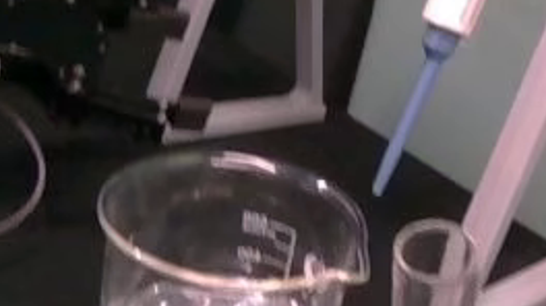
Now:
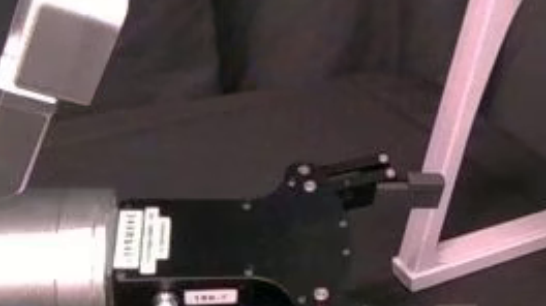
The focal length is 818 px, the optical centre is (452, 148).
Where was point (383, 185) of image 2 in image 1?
[136, 12]
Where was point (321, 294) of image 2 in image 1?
[80, 71]
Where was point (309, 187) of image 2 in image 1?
out of view
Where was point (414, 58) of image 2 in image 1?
out of view
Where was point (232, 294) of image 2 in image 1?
out of view
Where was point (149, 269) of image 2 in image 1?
out of view
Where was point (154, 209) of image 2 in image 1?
out of view
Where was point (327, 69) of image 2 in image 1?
out of view
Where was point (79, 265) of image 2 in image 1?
out of view
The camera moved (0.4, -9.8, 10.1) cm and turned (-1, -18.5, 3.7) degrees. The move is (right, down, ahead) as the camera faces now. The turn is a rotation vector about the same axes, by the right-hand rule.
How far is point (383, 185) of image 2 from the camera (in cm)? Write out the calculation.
Match in image 1: (136, 12)
Lens distortion: small
With the camera's turn undone = (136, 12) rotated by (1, 18.5, -3.7) degrees = (406, 18)
Shift in y = 18 - 185 = -167 px
Pixels from centre = 18 - 148 = -130 px
Depth = (focal length * move down - pixels from centre * move ahead) / shift = (818 * (-9.8) - (-130) * 10.1) / (-167) = (-8016.4 - (-1313)) / (-167) = -6703.4 / (-167) = 40.1 cm
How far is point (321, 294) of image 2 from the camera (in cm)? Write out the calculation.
Match in image 1: (80, 71)
Lens distortion: small
With the camera's turn undone = (80, 71) rotated by (1, 18.5, -3.7) degrees = (362, 78)
Shift in y = 78 - 294 = -216 px
Pixels from centre = 78 - 148 = -70 px
Depth = (focal length * move down - pixels from centre * move ahead) / shift = (818 * (-9.8) - (-70) * 10.1) / (-216) = (-8016.4 - (-707)) / (-216) = -7309.4 / (-216) = 33.8 cm
